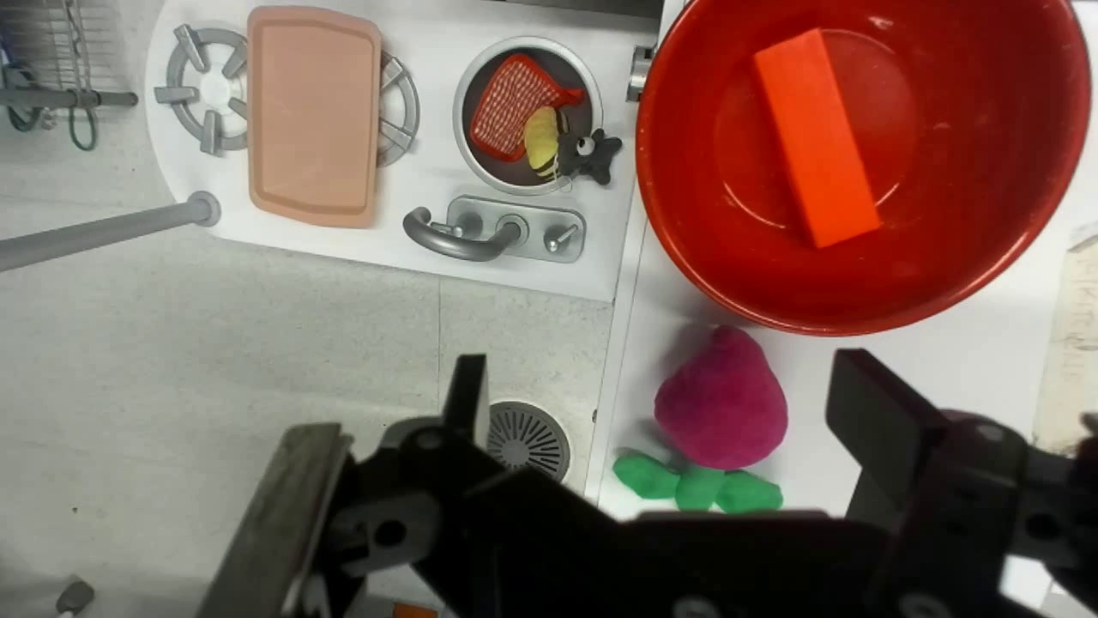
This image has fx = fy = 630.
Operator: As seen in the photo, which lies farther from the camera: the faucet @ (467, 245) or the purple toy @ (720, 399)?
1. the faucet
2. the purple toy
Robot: 1
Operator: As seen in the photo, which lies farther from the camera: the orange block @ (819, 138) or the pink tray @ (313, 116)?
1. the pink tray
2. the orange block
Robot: 1
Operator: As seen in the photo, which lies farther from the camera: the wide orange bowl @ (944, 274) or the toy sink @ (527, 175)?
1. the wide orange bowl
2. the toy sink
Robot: 2
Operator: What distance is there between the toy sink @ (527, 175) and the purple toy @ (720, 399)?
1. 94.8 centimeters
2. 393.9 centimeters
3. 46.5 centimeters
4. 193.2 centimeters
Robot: 3
